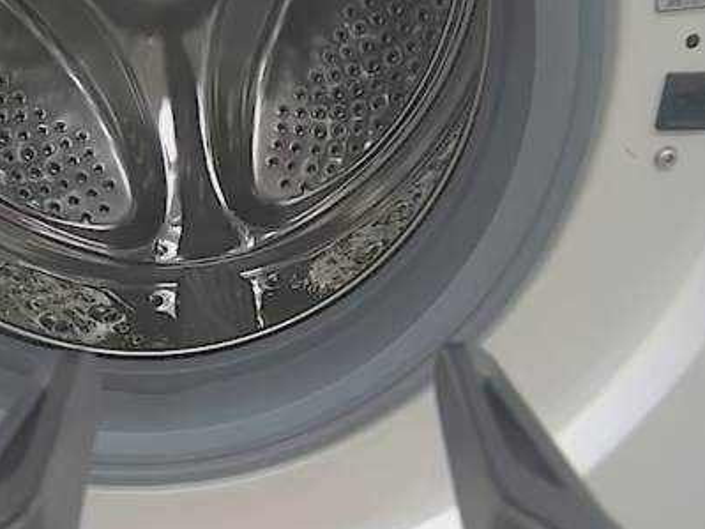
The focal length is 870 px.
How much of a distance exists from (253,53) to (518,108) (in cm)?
32.6

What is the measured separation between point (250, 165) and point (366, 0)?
146 millimetres

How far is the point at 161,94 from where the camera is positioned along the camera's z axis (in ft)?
1.958

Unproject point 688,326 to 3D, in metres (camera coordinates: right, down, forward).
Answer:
(0.127, 0.025, 0.347)

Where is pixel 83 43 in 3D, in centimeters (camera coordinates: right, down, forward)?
(-18.2, -14.7, 56.6)

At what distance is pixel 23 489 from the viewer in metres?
0.079

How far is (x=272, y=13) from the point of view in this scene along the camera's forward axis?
22.88 inches

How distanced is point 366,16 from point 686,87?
12.64 inches

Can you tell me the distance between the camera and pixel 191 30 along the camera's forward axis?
576mm

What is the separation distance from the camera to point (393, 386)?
0.346m

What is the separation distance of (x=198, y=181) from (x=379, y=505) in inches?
12.99

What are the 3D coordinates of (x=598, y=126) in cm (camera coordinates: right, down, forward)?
(8.5, -4.7, 31.3)

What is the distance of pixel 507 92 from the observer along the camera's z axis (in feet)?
1.026

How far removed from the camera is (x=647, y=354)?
356 mm

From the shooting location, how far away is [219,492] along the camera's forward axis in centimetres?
36.4

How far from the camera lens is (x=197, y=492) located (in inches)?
14.24
